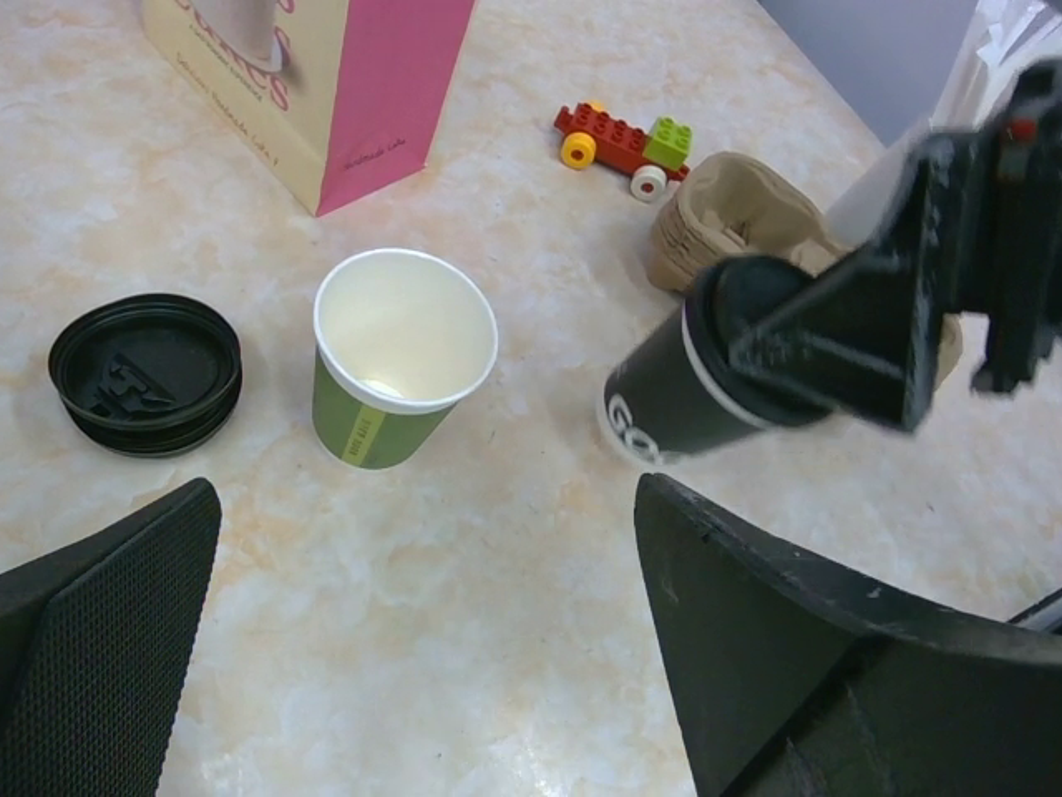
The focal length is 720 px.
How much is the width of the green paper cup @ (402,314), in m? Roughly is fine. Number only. 0.08
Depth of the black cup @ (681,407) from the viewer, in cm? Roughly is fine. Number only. 35
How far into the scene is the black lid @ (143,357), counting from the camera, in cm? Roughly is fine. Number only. 38
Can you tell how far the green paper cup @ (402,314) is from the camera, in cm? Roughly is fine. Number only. 38
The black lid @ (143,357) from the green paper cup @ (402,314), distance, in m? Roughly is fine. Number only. 0.14
